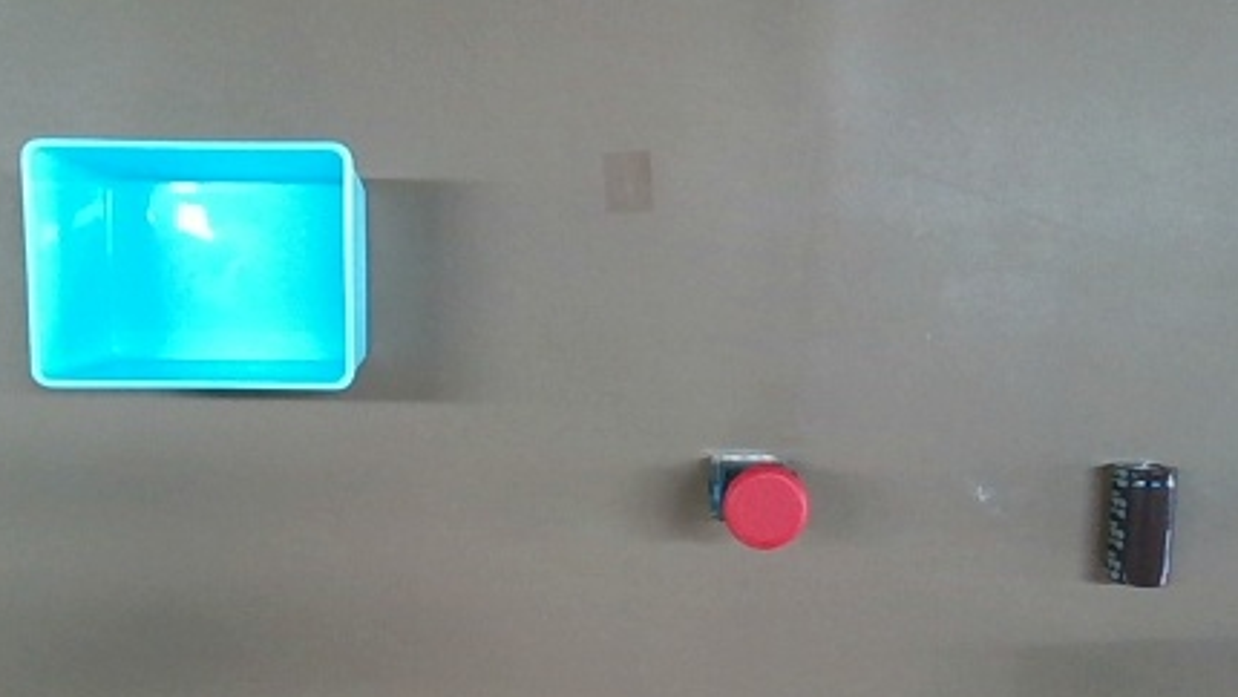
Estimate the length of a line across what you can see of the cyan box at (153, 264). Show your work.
Physical size ≈ 15.0 cm
Opposite edges: (27, 264), (367, 264)
Apparent size = 367 - 27 = 340 px
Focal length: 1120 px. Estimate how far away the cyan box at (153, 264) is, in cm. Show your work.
Distance = focal length · physical size / apparent size = 1120 · 15.0 / 340 = 49.4 cm
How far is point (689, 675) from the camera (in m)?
0.592
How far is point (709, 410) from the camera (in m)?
0.576
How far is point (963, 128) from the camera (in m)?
0.562
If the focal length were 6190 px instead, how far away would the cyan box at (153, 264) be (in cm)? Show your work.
Distance = focal length · physical size / apparent size = 6190 · 15.0 / 340 = 273.1 cm
